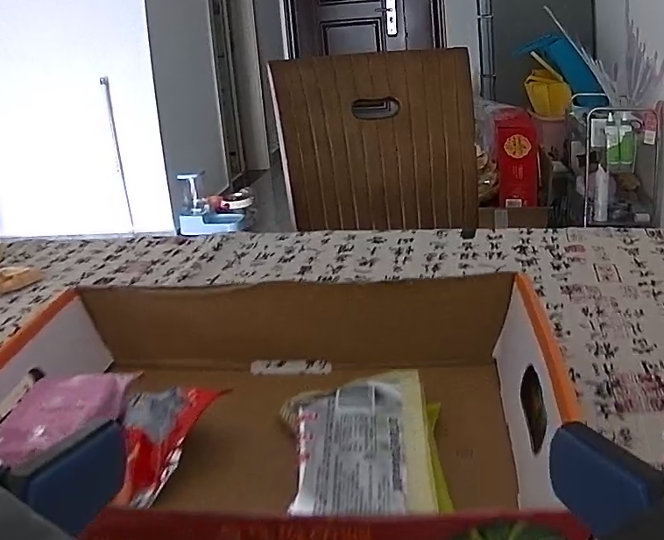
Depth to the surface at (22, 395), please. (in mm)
369 mm
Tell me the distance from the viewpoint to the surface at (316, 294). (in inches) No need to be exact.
17 in
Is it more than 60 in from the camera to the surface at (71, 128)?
yes
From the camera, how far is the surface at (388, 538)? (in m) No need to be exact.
0.22 m
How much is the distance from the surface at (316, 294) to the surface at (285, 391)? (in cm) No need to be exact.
7 cm
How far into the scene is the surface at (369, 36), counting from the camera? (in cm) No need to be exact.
451 cm
